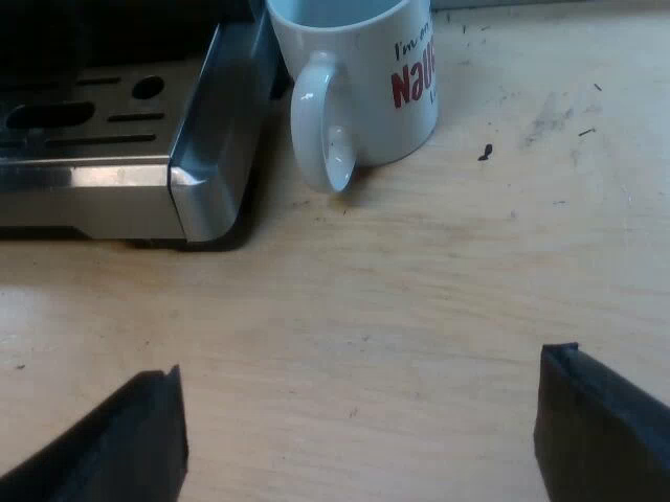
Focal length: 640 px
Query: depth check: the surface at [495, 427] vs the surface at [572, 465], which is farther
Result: The surface at [495, 427]
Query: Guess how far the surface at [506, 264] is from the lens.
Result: Roughly 31.7 centimeters
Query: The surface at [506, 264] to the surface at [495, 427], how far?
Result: Roughly 8.4 centimeters
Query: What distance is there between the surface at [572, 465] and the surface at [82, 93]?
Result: Roughly 35.1 centimeters
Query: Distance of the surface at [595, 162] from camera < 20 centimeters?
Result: No
